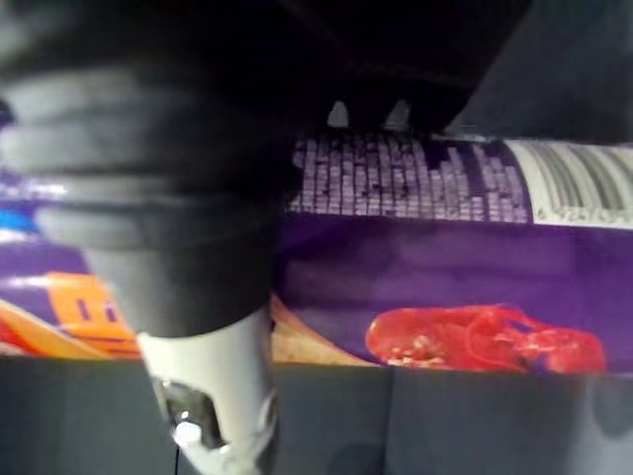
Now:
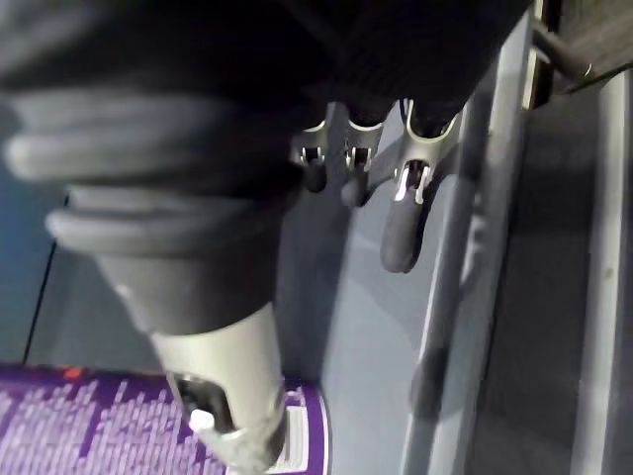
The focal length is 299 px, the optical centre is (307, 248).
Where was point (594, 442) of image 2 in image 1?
out of view
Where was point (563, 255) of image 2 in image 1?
out of view
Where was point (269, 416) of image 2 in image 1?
on the gripper
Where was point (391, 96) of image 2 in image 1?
on the gripper
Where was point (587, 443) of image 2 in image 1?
out of view
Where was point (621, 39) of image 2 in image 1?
out of view
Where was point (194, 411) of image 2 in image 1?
on the gripper
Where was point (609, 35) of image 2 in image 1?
out of view
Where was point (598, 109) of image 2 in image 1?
out of view
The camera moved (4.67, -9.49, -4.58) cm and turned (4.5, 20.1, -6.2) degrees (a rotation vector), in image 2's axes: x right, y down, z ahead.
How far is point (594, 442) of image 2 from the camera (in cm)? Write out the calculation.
In image 1: out of view, so can't triangulate
Depth by eye ≈ 31.5 cm
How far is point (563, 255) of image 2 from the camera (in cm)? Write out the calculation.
In image 1: out of view, so can't triangulate
Depth by eye ≈ 38.3 cm
